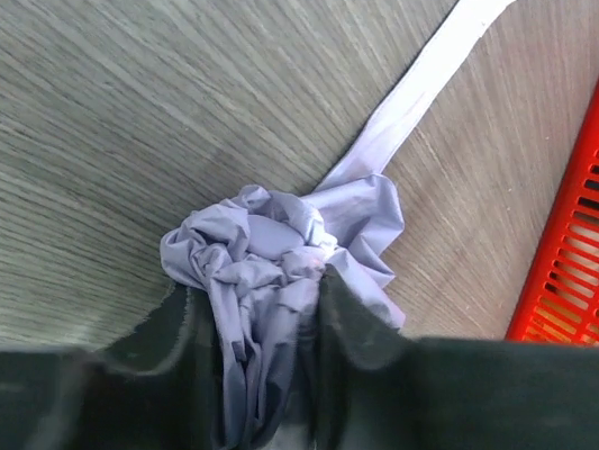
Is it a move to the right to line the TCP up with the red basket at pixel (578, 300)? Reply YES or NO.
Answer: YES
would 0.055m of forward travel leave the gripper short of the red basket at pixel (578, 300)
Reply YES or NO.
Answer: YES
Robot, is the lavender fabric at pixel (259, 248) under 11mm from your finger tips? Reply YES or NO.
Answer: NO
